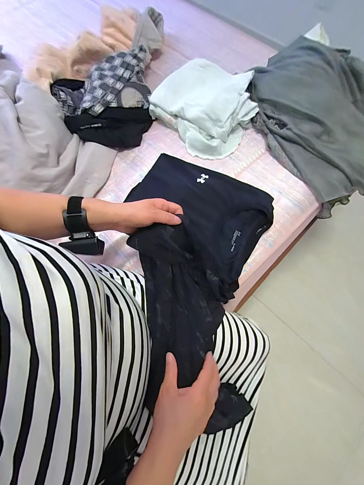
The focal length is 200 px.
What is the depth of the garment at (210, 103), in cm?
61.2
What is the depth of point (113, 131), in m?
0.56
